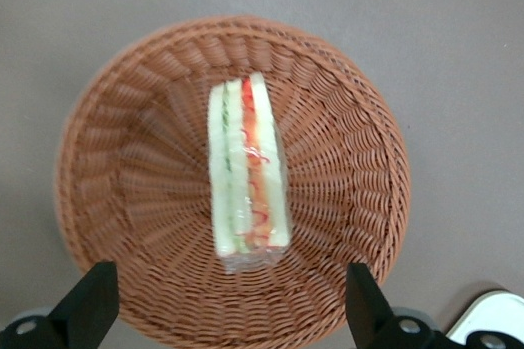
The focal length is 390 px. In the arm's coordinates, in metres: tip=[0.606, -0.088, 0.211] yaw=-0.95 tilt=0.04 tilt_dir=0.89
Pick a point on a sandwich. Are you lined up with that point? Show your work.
Sandwich: pixel (245, 169)
Where the gripper would land: (245, 207)
Gap right in the picture: about 0.000 m
Gap up in the picture: about 0.021 m
Picture right, in the arm's axes = (cos(yaw), sin(yaw)) = (cos(-0.95), sin(-0.95)) = (0.582, -0.813)
Picture up, in the arm's axes = (-sin(yaw), cos(yaw)) = (0.813, 0.582)
Move = gap right * picture right + gap up * picture up = 0.000 * (0.582, -0.813) + 0.021 * (0.813, 0.582) = (0.017, 0.012) m
New position = tip + move = (0.606, -0.088) + (0.017, 0.012) = (0.623, -0.076) m
Length of the move = sqrt(0.017^2 + 0.012^2) = 0.021 m
Lined up (within 0.02 m)? 0.021 >= 0.02, so no
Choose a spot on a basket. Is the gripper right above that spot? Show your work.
Basket: pixel (142, 200)
Where the gripper would land: (245, 207)
Gap right in the picture: about -0.103 m
Gap up in the picture: about -0.025 m
Picture right, in the arm's axes = (cos(yaw), sin(yaw)) = (cos(-0.95), sin(-0.95)) = (0.582, -0.813)
Picture up, in the arm's axes = (-sin(yaw), cos(yaw)) = (0.813, 0.582)
Move = gap right * picture right + gap up * picture up = -0.103 * (0.582, -0.813) + (-0.025) * (0.813, 0.582) = (-0.080, 0.069) m
New position = tip + move = (0.606, -0.088) + (-0.080, 0.069) = (0.526, -0.019) m
Length of the move = sqrt((-0.080)^2 + 0.069^2) = 0.106 m
Lined up (within 0.02 m)? 0.106 >= 0.02, so no
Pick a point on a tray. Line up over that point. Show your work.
Tray: pixel (520, 324)
Where the gripper would land: (245, 207)
Gap right in the picture: about 0.271 m
Gap up in the picture: about -0.164 m
Picture right, in the arm's axes = (cos(yaw), sin(yaw)) = (cos(-0.95), sin(-0.95)) = (0.582, -0.813)
Picture up, in the arm's axes = (-sin(yaw), cos(yaw)) = (0.813, 0.582)
Move = gap right * picture right + gap up * picture up = 0.271 * (0.582, -0.813) + (-0.164) * (0.813, 0.582) = (0.024, -0.316) m
New position = tip + move = (0.606, -0.088) + (0.024, -0.316) = (0.630, -0.404) m
Length of the move = sqrt(0.024^2 + (-0.316)^2) = 0.317 m
Lined up already (within 0.02 m)? 0.317 >= 0.02, so no
